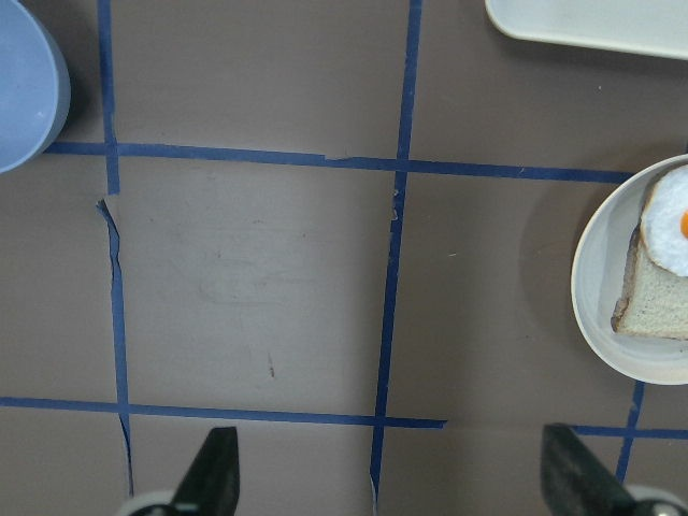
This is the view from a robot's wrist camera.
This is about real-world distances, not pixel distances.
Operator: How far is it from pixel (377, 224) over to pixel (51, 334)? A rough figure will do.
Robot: 31 centimeters.
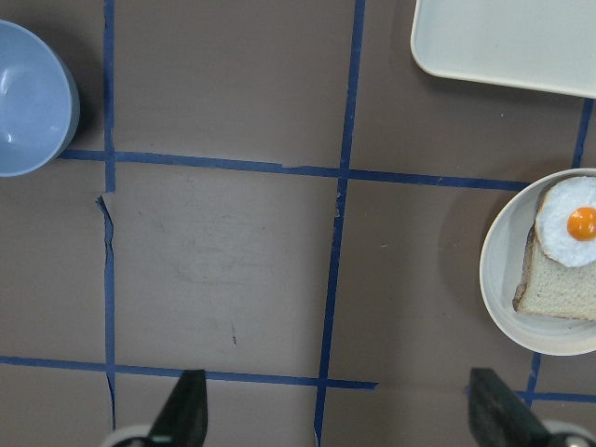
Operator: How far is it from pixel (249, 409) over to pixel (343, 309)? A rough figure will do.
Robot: 16 centimeters.
